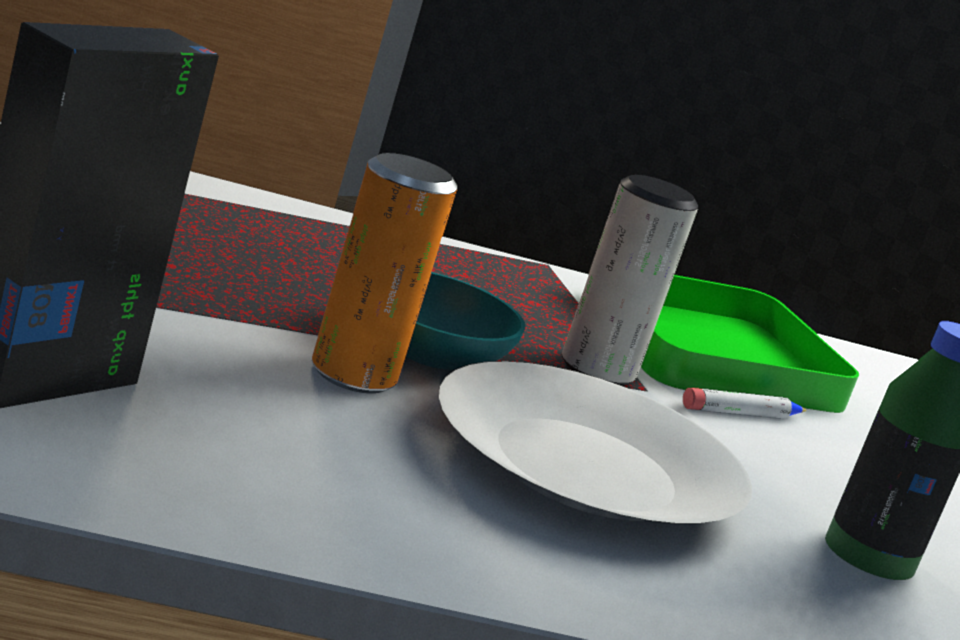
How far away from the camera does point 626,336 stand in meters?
1.086

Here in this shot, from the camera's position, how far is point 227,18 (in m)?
2.467

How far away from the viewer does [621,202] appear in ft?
3.508

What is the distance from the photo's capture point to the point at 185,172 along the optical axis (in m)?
0.850

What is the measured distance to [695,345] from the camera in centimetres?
122.8

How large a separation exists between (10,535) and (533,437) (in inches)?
13.43

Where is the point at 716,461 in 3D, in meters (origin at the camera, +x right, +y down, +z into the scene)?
(0.141, 0.085, 0.992)

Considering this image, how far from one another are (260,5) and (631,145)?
4.974 feet

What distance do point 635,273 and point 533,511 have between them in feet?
0.762

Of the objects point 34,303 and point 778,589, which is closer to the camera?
point 34,303

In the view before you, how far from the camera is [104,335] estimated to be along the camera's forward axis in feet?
2.810

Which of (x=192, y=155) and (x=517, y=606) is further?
(x=192, y=155)

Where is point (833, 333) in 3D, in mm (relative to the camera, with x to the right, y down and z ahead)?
(735, 28, 3444)

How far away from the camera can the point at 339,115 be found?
2536 millimetres

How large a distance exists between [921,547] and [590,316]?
264 mm

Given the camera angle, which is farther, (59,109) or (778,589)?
(778,589)

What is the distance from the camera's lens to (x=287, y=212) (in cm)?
124.2
